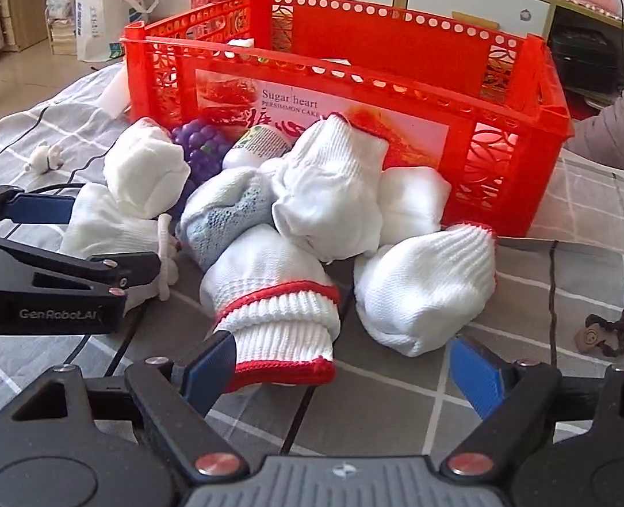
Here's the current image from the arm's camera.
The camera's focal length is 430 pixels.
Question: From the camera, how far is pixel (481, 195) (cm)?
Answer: About 31 cm from the camera.

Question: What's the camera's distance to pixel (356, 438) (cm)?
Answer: I'd estimate 21 cm.

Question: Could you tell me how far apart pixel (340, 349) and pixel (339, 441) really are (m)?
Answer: Just about 0.06 m.

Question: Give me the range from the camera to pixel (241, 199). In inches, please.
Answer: Looks like 10 in.

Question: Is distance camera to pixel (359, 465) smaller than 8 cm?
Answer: yep

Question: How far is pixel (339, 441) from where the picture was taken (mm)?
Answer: The depth is 212 mm.

